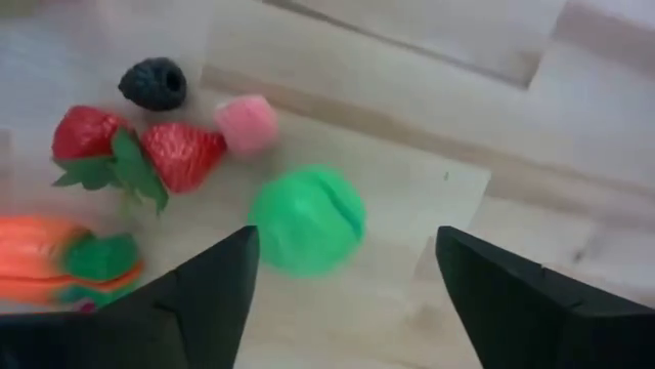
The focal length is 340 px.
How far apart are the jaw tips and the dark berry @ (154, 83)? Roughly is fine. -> 11 centimeters
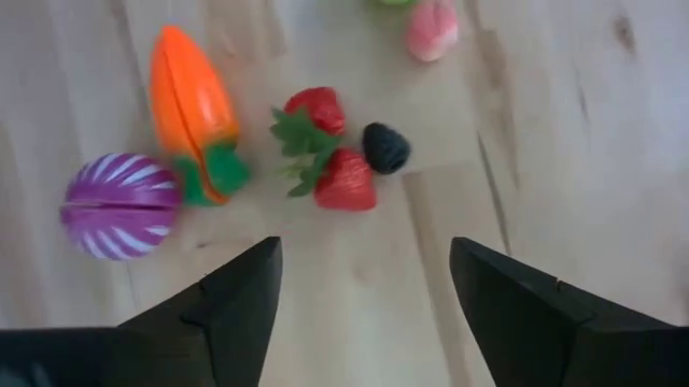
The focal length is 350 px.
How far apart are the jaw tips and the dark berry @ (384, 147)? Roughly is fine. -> 8 centimeters
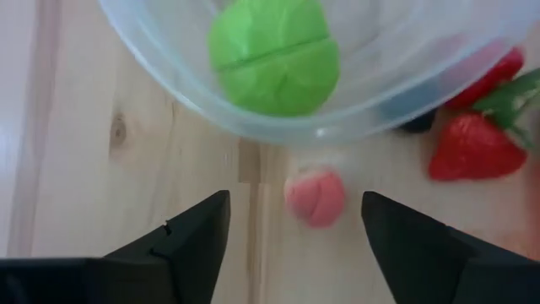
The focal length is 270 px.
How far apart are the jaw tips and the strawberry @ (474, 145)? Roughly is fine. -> 7 centimeters
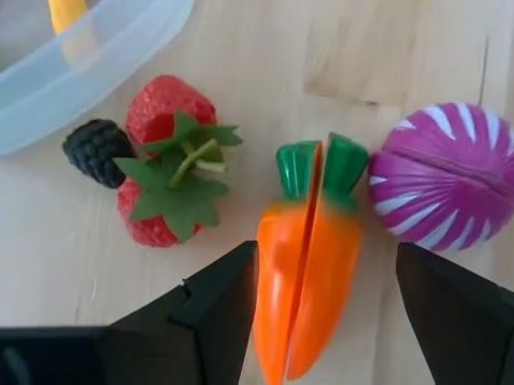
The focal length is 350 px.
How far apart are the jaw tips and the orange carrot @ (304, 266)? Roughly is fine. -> 1 centimeter
